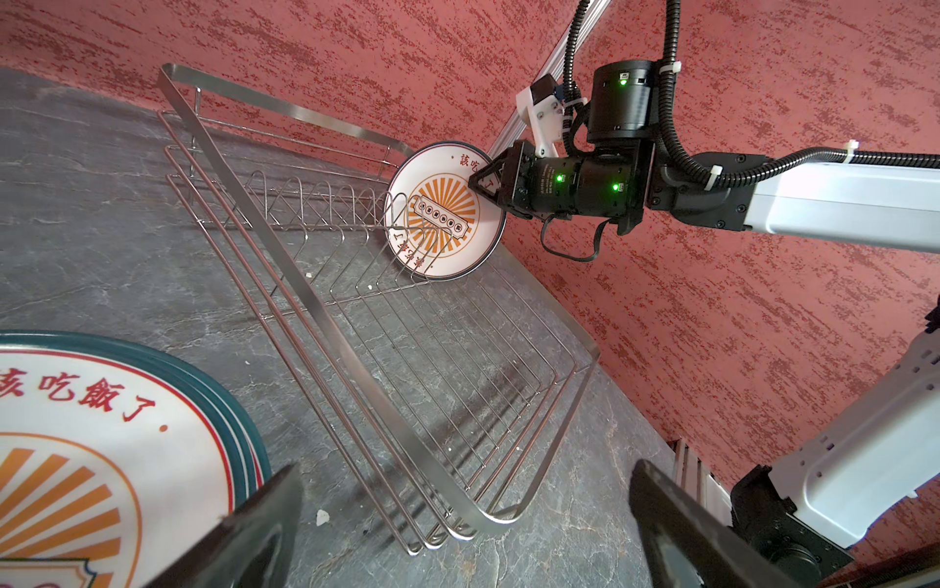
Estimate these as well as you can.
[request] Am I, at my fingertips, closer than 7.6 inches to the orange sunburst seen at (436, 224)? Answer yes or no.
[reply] no
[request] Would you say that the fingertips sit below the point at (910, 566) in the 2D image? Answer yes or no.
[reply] no
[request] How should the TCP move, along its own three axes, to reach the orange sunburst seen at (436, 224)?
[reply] left by 1.4 inches, down by 1.6 inches and forward by 15.5 inches
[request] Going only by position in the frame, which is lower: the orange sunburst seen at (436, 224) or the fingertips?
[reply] the fingertips
